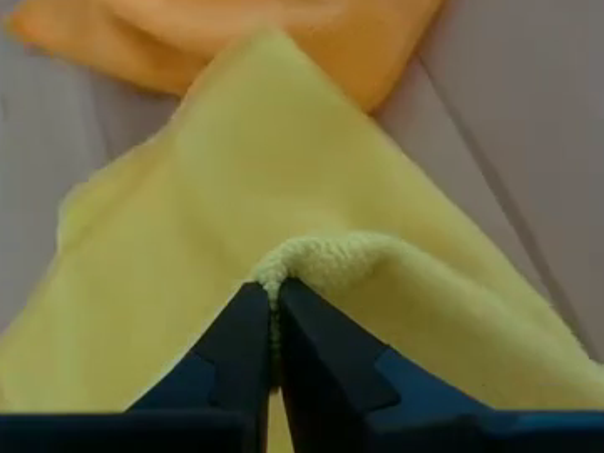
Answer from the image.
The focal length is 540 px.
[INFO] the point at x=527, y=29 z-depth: 17.9 cm
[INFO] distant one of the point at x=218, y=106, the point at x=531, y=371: The point at x=218, y=106
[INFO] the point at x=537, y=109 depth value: 17.2 cm
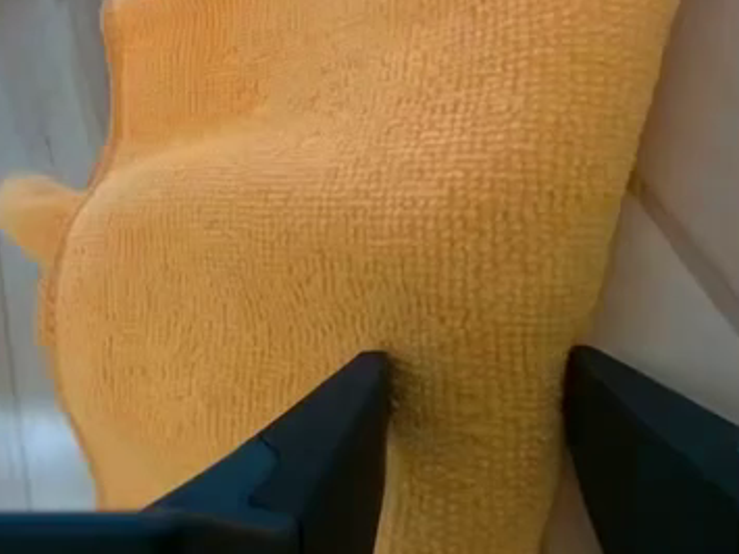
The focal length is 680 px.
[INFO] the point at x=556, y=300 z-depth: 9.7 cm
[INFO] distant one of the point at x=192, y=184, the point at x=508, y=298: The point at x=192, y=184
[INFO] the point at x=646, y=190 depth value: 9.8 cm
